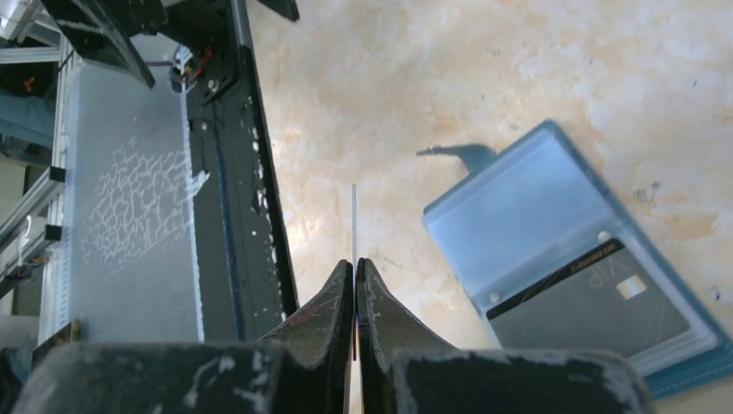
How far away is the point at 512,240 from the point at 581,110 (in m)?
0.09

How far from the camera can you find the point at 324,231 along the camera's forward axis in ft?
1.15

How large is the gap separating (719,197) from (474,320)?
0.479 feet

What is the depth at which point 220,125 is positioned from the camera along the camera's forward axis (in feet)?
1.56

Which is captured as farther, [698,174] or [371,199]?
[371,199]

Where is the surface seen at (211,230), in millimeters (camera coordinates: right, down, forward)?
(-170, 26, 440)

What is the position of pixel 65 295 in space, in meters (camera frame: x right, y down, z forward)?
(-0.487, 0.144, 0.643)

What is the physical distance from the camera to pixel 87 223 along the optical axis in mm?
647

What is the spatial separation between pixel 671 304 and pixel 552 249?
6.1cm

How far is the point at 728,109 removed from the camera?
20.4 centimetres

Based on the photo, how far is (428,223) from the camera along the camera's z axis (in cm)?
26.5

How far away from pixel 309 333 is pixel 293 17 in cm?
21.7

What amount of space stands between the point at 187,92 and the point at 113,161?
204mm

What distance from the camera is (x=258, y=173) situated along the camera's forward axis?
0.42 m

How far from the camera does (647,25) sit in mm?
233

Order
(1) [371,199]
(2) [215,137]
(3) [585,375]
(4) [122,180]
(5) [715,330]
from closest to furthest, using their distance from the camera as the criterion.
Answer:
(3) [585,375] < (5) [715,330] < (1) [371,199] < (2) [215,137] < (4) [122,180]

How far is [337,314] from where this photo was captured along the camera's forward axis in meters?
0.09

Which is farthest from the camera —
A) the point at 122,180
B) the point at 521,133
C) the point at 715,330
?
the point at 122,180

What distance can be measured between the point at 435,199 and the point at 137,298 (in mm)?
423

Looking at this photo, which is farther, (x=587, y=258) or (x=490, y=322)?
(x=490, y=322)

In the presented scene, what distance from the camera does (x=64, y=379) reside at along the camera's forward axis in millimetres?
31

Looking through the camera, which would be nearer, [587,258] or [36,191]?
[587,258]

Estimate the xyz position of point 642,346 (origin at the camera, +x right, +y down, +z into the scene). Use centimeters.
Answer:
(13.3, 6.7, 19.0)
